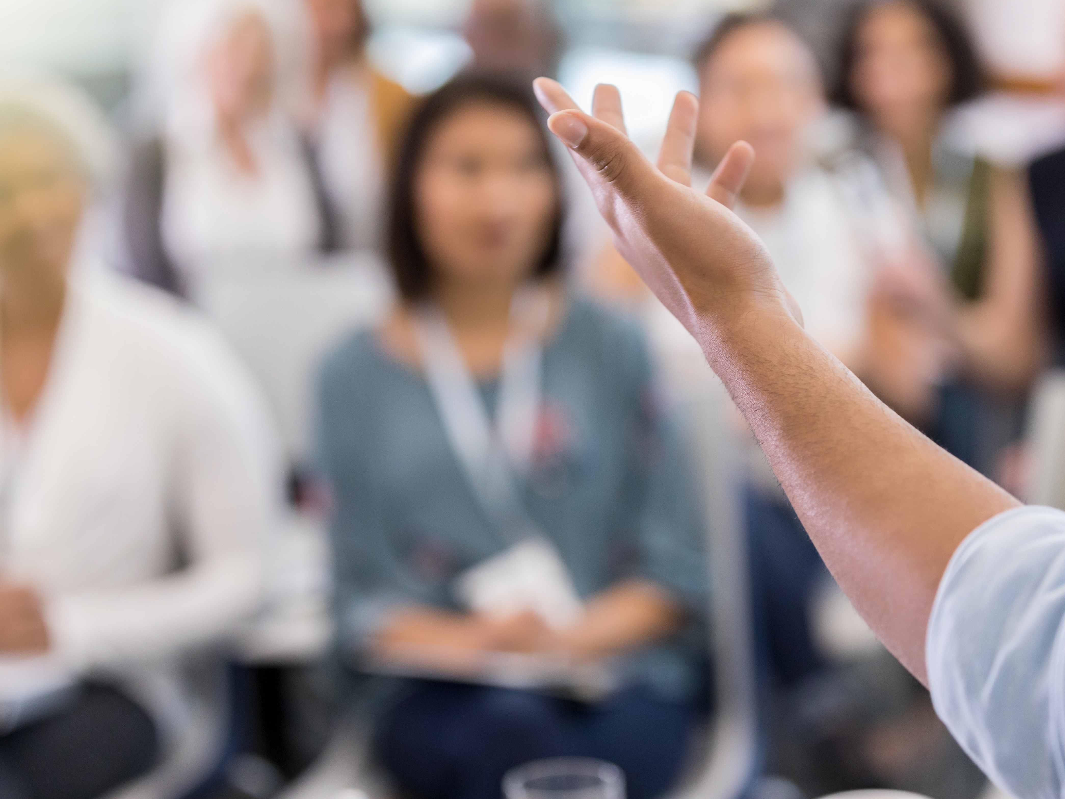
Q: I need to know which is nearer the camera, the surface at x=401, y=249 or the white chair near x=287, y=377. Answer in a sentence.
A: Between the white chair near x=287, y=377 and the surface at x=401, y=249, the nearer to the camera turns out to be the surface at x=401, y=249.
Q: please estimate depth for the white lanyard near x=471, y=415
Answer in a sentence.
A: From where the picture was taken, the white lanyard near x=471, y=415 is about 200 centimetres away.
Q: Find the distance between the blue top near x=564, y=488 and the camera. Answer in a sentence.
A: The distance from the camera to the blue top near x=564, y=488 comes out to 196 centimetres.
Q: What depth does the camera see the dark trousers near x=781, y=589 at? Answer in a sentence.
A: The dark trousers near x=781, y=589 have a depth from the camera of 210 centimetres.
